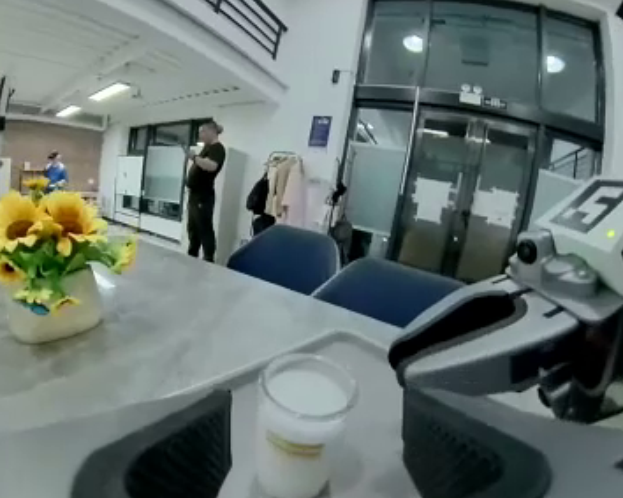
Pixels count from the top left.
Q: Depth ordering question: the cup at pixel 301,426 in front of the spot at 486,71 relative to the camera? Write 1 for yes and 0 for no.
A: 1
Q: Depth ordering question: the spot at 99,294 in front of the spot at 238,226 relative to the camera? Write 1 for yes and 0 for no.
A: 1
Q: Depth ordering question: the spot at 219,71 in front of the spot at 143,300 relative to the camera? Write 1 for yes and 0 for no.
A: 0
Q: Depth ordering question: the spot at 440,278 in front of the spot at 264,76 relative to the camera? Write 1 for yes and 0 for no.
A: 1
Q: Tell me the distance between the cup at pixel 301,426 and the spot at 264,76.
A: approximately 4.12 m
